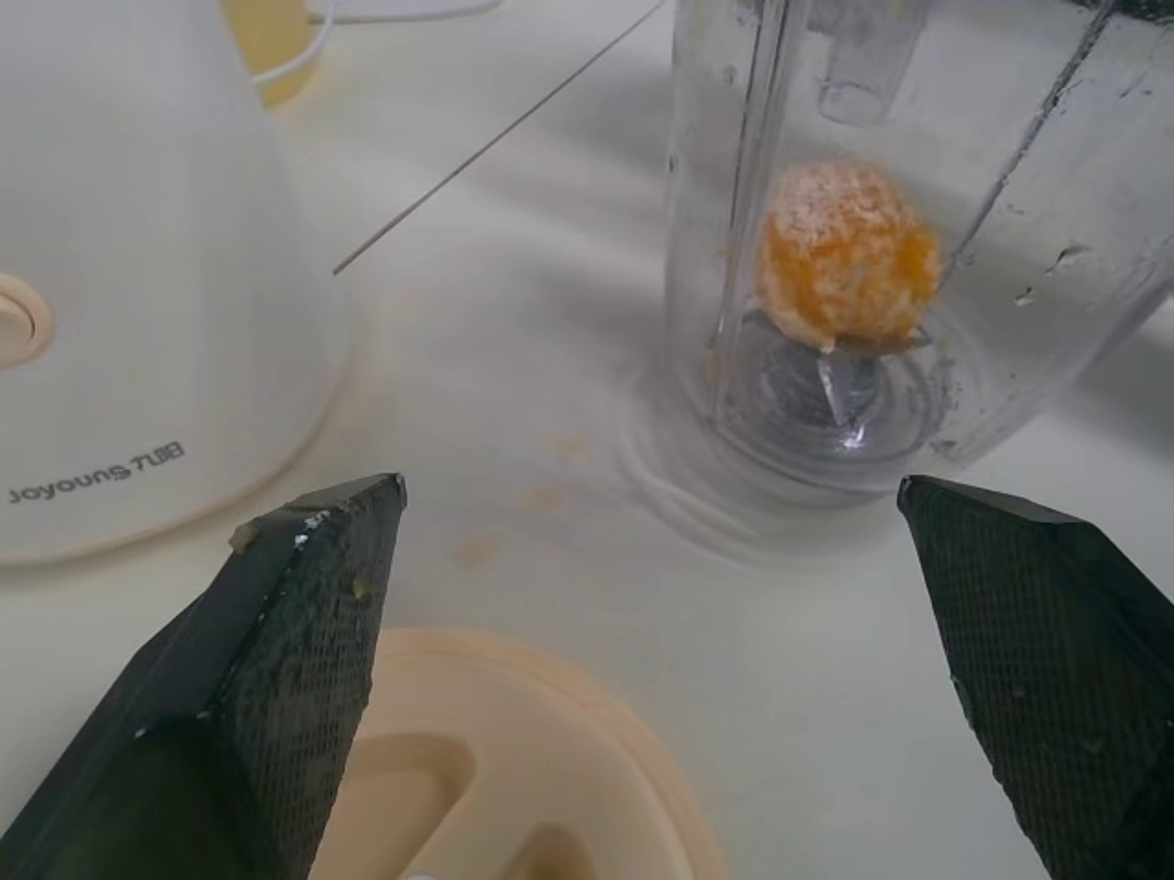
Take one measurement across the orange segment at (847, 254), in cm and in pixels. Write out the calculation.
Real span ≈ 4.9 cm
Opposite edges: (758, 254), (940, 254)
Apparent span = 940 - 758 = 182 px
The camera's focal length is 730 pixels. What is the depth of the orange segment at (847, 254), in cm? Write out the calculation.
Depth = focal length · real span / apparent span = 730 · 4.9 / 182 = 19.7 cm
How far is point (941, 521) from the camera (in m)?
0.09
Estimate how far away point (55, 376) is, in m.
0.16
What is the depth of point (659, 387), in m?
0.26
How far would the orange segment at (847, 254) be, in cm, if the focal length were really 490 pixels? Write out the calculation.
Depth = focal length · real span / apparent span = 490 · 4.9 / 182 = 13.2 cm
